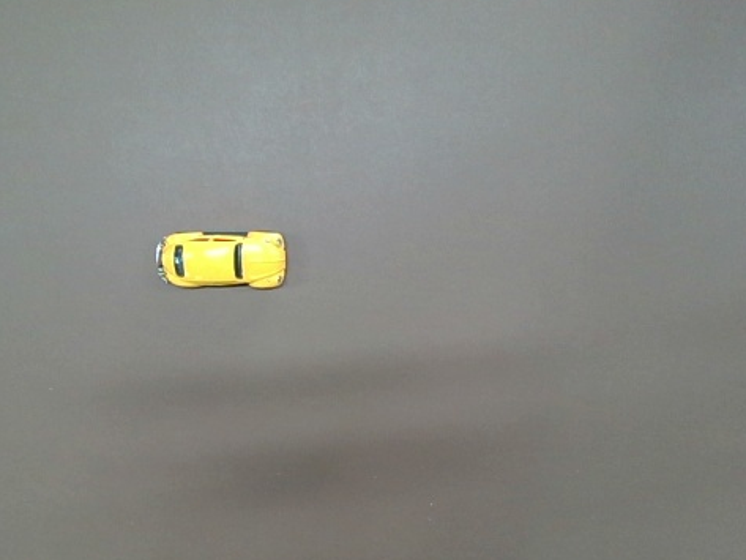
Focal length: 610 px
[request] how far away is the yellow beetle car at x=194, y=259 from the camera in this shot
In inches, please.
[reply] 19.9 in
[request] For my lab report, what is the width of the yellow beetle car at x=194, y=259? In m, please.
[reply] 0.045 m
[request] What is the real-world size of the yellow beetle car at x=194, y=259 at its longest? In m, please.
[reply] 0.110 m
